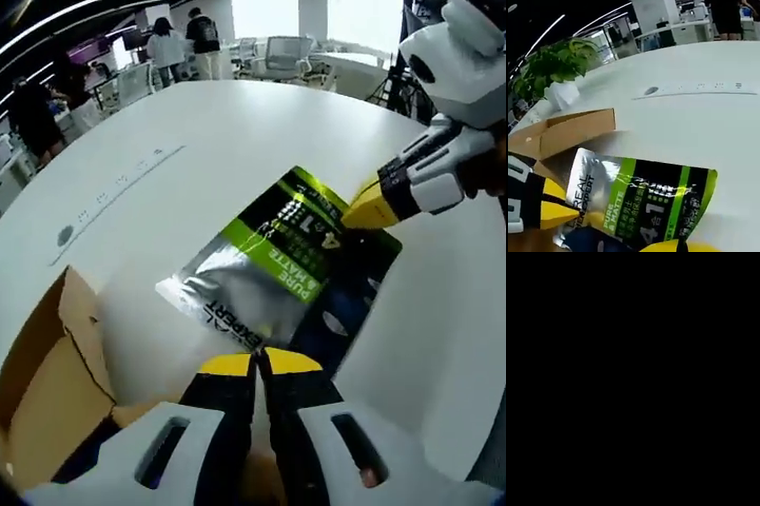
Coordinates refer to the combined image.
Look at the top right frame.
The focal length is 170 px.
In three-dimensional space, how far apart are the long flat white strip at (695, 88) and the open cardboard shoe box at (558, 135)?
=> 29.1 centimeters.
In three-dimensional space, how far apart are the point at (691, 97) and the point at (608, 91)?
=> 33.5 centimeters.
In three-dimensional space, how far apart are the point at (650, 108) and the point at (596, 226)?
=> 26.2 centimeters.
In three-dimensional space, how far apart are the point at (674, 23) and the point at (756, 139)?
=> 547.1 centimeters.
